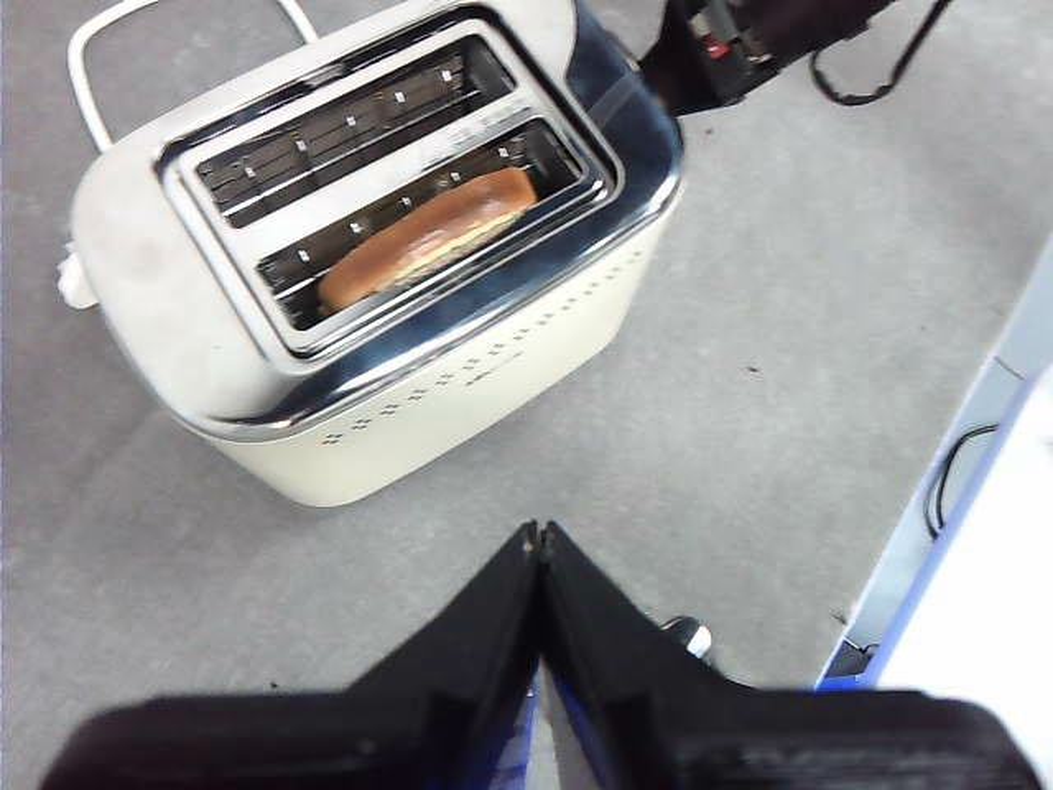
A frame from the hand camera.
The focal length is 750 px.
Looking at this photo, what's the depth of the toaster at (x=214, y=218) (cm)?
About 30.3 cm from the camera.
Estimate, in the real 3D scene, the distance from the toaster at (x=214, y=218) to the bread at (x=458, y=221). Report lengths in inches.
That's roughly 3.9 in.
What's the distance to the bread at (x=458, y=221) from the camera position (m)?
Depth: 0.294 m.
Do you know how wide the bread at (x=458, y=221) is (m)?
Something like 0.024 m.
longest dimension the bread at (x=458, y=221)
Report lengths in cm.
Around 9.7 cm long.
